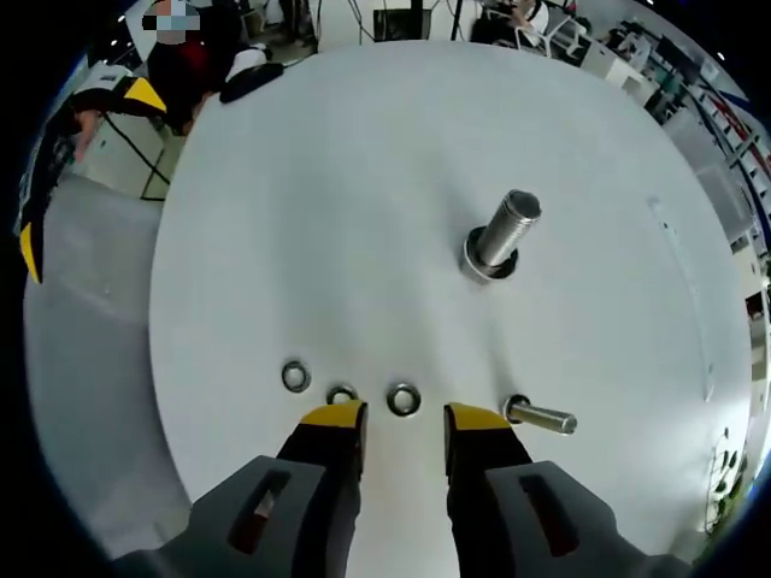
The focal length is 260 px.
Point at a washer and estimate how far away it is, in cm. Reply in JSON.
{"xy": [400, 388], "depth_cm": 13.9}
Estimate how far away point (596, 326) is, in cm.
14.7
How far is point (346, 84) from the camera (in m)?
0.233
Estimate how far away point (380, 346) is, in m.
0.146
